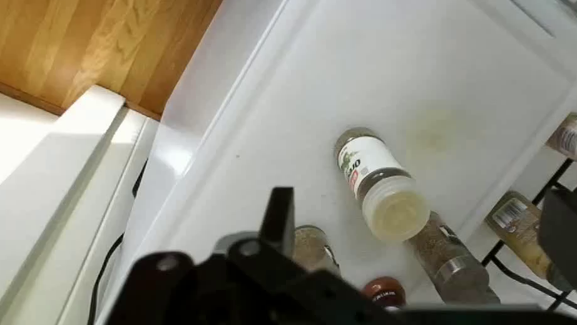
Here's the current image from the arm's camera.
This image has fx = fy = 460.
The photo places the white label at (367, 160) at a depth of 13.5 inches.
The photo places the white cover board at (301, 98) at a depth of 15.1 inches.
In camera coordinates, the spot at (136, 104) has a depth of 53.9 inches.
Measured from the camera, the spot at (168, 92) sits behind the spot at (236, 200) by 37.6 inches.
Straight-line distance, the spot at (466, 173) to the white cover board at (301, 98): 7.3 inches.
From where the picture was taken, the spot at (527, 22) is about 15.1 inches away.
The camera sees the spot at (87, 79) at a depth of 52.0 inches.
